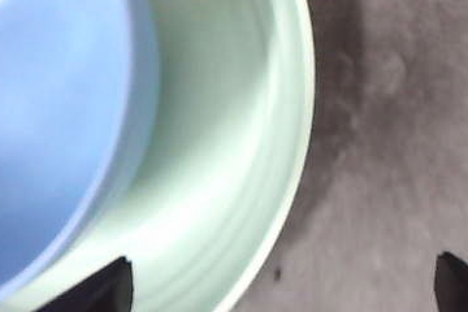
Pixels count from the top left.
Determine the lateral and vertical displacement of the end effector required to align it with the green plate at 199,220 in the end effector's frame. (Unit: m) The sideways and vertical offset from the gripper's axis to the green plate at 199,220 is 0.029 m to the left and 0.028 m down.
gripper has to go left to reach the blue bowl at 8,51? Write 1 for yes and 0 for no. 1
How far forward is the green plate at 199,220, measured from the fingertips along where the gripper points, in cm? That'd be 7.1 cm.
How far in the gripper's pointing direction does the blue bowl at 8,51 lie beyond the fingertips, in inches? 4.4 in more.
